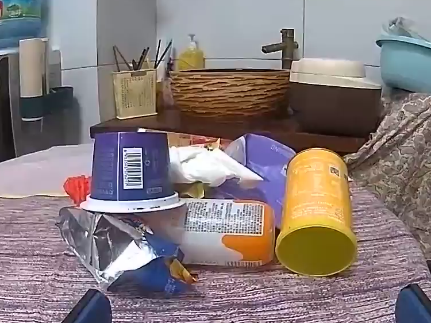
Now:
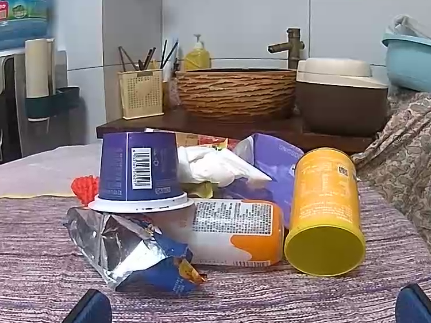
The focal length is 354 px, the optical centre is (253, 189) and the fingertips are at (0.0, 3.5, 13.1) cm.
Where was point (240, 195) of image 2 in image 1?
[232, 195]
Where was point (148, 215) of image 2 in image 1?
[140, 215]
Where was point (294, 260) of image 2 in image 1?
[285, 260]
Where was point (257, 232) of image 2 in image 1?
[248, 232]
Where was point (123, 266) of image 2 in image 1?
[114, 266]
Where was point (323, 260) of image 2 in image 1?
[315, 260]
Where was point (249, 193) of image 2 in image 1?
[240, 194]
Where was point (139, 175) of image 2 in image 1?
[130, 175]
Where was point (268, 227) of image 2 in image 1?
[259, 227]
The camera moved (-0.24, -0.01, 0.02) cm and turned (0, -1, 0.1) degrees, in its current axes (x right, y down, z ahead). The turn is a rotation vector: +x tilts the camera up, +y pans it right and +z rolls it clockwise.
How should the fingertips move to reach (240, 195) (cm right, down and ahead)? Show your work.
In image 1: (232, 195)
Lens distortion: small
Without the rotation = (232, 195) rotated by (0, 1, -0.1) degrees = (238, 195)
Shift in x = 238 - 240 = -2 px, too small to triangulate
Depth ~ 34.6 cm
Right of the camera = (x - centre x) * depth / focal length = (240 - 253) * 34.6 / 354 = -1.3 cm
Down from the camera = (y - centre y) * depth / focal length = (195 - 189) * 34.6 / 354 = 0.6 cm
Offset = (right, down, depth) - fingertips = (-1.3, 0.6, 34.6) - (0.0, 3.5, 13.1) = (-1.3, -2.9, 21.5) cm
Between the fingers? no
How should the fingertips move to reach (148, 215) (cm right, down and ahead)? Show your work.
In image 1: (140, 215)
Lens distortion: small
Without the rotation = (140, 215) rotated by (0, 1, -0.1) degrees = (147, 215)
Shift in x = 147 - 148 = -1 px, too small to triangulate
Depth ~ 27.2 cm
Right of the camera ~ -8.4 cm
Down from the camera ~ 2.1 cm
Offset = (right, down, depth) - fingertips = (-8.4, 2.1, 27.2) - (0.0, 3.5, 13.1) = (-8.4, -1.4, 14.1) cm
Between the fingers? no
